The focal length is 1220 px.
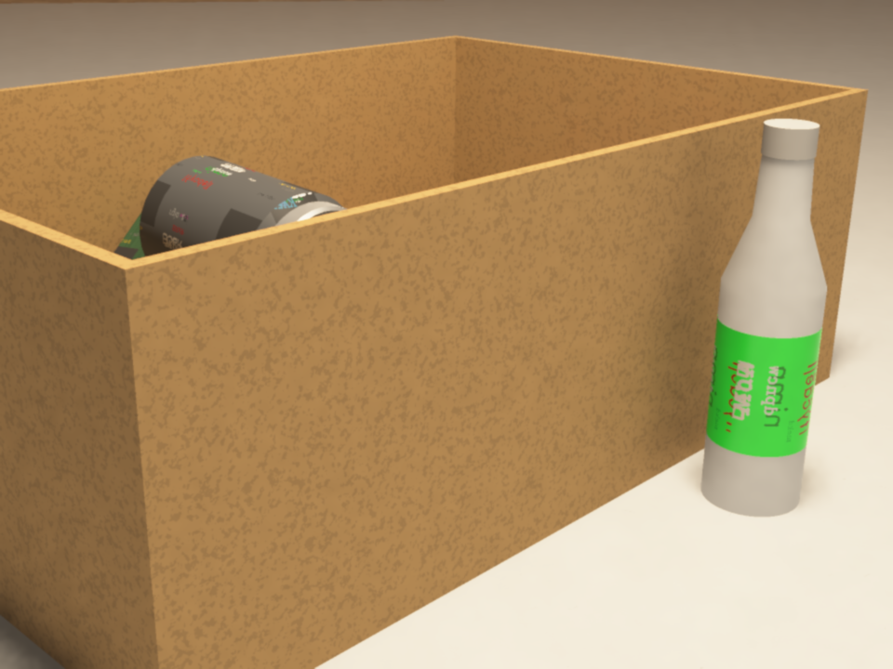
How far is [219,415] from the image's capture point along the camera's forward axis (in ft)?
1.647

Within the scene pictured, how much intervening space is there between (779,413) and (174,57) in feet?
6.678

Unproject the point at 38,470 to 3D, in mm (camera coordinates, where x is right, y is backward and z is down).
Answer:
(-184, -548, 61)

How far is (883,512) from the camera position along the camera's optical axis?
2.419ft

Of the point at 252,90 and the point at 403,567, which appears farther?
the point at 252,90

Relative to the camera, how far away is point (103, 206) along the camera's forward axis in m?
0.885

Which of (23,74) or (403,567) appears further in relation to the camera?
(23,74)

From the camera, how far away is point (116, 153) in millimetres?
882

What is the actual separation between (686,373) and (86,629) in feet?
1.310

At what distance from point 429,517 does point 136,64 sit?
6.475 ft

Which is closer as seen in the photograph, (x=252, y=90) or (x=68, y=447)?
(x=68, y=447)

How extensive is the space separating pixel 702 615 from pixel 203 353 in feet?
1.001

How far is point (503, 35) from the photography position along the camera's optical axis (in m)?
2.895

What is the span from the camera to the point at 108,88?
864 mm

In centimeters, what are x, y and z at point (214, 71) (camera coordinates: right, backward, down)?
(-17.6, -92.5, -20.0)

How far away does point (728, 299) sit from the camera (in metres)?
0.701

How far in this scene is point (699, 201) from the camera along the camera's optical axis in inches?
28.81
